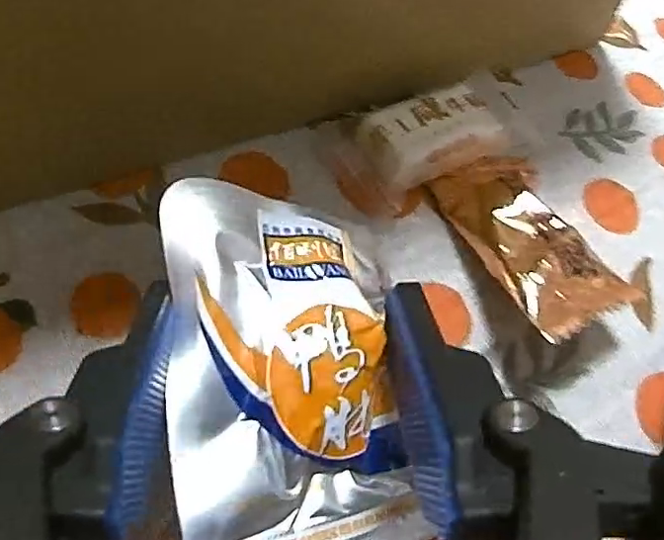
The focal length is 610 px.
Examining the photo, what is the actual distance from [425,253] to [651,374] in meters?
0.073

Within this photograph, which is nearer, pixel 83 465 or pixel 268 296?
pixel 83 465

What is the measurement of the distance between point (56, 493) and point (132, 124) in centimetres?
9.9

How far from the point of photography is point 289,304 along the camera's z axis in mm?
119

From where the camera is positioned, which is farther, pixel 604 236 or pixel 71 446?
pixel 604 236

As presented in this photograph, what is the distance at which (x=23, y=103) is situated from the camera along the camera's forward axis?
12.0cm

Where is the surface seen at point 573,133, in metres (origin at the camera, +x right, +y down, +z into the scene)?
(0.082, -0.043, 0.190)

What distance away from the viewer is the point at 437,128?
16.3cm

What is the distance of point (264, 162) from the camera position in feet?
0.554

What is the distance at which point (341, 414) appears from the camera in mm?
115

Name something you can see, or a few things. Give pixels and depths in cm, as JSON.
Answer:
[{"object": "pale wrapped cake", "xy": [432, 139], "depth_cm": 16.1}, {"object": "silver-and-orange pouch", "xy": [295, 395], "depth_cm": 11.2}, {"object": "copper-coloured packet", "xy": [532, 258], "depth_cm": 14.2}]

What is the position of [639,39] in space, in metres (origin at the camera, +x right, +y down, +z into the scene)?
(0.134, -0.091, 0.222)

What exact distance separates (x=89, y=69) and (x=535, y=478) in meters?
0.116

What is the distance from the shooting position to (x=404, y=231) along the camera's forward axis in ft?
0.537

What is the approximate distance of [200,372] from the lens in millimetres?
110

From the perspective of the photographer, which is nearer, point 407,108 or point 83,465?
point 83,465

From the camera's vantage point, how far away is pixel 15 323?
0.136 m
